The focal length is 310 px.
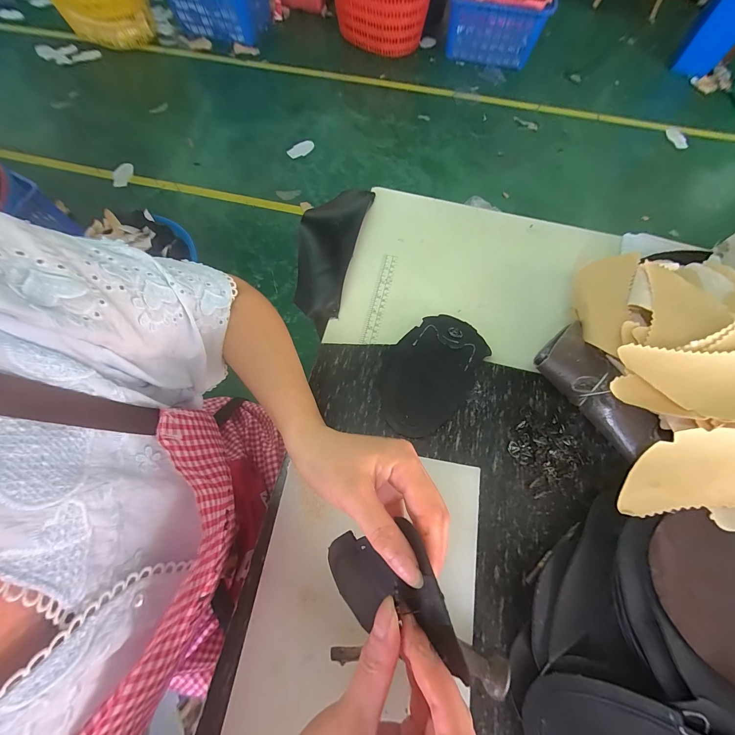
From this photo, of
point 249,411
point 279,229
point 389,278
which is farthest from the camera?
point 279,229

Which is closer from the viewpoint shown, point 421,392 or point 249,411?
point 421,392

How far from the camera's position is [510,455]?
34.9 cm

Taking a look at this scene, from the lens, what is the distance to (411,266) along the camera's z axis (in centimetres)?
46.0

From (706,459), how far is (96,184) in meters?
2.011

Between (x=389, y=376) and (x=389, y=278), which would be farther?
(x=389, y=278)

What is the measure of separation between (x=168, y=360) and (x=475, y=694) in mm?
402

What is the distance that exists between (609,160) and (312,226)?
6.755 feet

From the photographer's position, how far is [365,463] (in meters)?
0.200

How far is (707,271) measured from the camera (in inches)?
14.91

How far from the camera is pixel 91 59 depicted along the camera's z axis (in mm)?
1466

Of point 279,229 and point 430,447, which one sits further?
point 279,229

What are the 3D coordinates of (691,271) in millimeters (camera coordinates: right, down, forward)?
(400, -118, 384)

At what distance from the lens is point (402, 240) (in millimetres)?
473

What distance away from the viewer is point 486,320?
1.416 feet

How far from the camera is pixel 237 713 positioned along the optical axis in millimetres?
252

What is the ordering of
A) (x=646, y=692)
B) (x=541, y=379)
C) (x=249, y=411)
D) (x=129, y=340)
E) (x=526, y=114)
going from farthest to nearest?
(x=526, y=114), (x=249, y=411), (x=541, y=379), (x=646, y=692), (x=129, y=340)

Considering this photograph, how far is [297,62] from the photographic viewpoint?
1.521 meters

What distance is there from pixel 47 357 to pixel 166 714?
2.590ft

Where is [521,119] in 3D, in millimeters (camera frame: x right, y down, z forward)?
(838, -1350, 1693)

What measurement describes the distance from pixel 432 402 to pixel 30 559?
0.319m

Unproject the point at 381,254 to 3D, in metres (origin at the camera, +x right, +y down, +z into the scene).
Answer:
(0.021, -0.169, 0.464)
